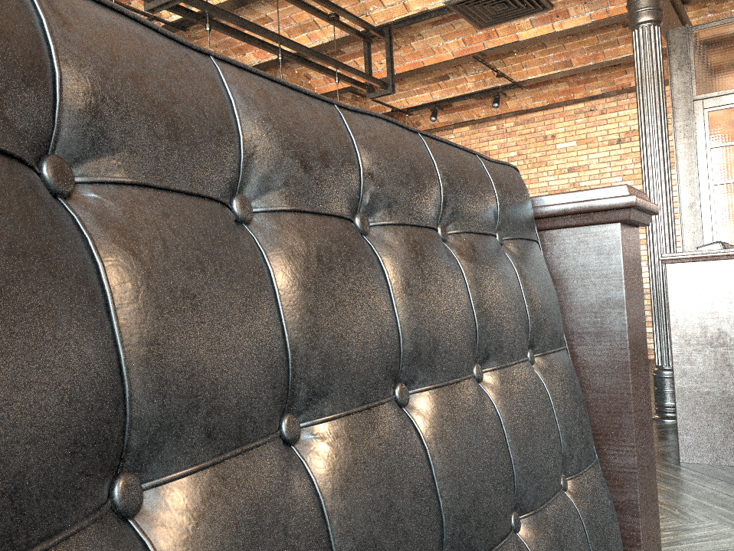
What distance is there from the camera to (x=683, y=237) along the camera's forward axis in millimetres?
5617

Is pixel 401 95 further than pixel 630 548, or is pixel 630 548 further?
pixel 401 95

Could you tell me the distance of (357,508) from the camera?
52 cm

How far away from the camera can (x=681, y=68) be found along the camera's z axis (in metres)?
5.62

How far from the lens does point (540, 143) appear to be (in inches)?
381

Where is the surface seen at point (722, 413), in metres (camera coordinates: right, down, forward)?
(1.89, 0.74, 3.62)

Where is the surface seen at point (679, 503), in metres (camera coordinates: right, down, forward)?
(1.40, 1.02, 3.04)

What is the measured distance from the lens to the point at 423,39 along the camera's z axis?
7.08 meters

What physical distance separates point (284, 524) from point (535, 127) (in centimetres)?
989

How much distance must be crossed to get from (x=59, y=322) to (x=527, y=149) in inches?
393

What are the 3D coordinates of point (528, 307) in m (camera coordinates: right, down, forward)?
(0.23, 0.05, 0.96)

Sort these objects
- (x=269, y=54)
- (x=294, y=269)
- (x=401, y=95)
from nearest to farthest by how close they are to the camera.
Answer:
(x=294, y=269) < (x=269, y=54) < (x=401, y=95)

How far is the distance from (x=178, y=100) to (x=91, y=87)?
3.2 inches

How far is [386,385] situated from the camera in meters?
0.62

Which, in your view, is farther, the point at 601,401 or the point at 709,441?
the point at 709,441

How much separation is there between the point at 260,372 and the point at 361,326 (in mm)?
144

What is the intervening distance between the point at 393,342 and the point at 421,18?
234 inches

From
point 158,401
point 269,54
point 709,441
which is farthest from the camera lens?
point 269,54

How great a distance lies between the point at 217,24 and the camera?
4697 millimetres

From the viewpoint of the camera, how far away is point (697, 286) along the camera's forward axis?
369cm

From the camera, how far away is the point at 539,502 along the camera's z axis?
0.82 m

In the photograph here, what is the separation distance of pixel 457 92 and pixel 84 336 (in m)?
8.65
